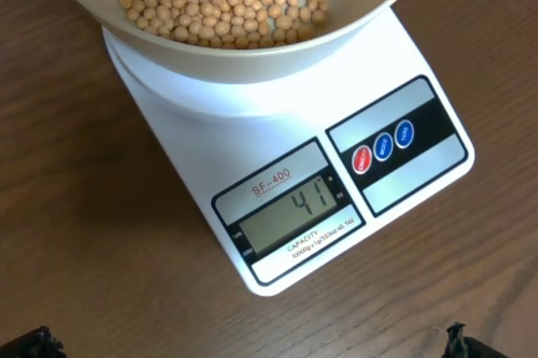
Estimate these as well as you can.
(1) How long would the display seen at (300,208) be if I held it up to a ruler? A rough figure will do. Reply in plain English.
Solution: Somewhere around 50 millimeters.
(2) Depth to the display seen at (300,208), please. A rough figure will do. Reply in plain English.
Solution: The display seen at (300,208) sits about 216 millimeters away.
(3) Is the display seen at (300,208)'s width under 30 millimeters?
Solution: Yes.
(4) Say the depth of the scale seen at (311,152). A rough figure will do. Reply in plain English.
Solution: I'd say 217 millimeters.
